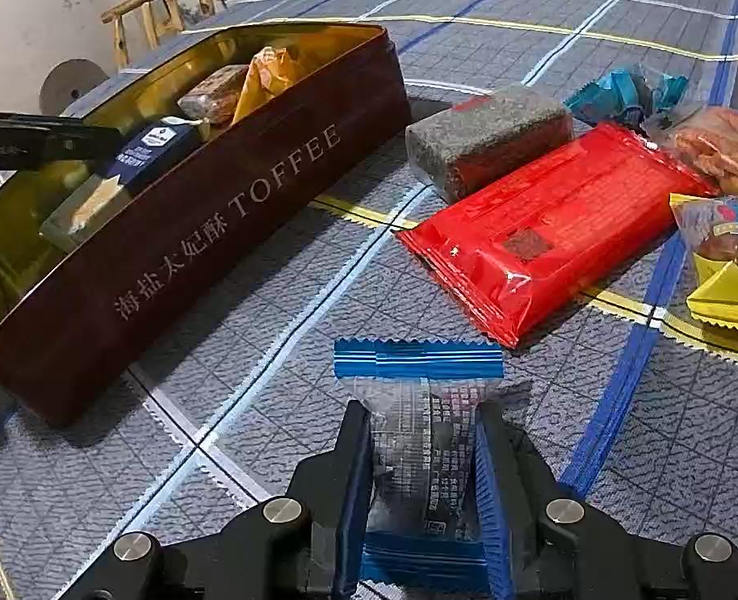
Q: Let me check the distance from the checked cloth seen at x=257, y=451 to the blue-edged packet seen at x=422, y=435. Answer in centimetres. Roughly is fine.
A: 6
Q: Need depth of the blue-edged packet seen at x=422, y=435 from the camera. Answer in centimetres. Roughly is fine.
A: 11
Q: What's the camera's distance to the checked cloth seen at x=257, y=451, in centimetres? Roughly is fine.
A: 15
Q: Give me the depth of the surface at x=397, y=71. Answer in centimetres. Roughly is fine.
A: 23
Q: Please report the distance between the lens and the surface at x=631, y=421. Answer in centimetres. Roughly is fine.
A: 12
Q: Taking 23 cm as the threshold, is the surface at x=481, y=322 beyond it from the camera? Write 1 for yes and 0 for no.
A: 0
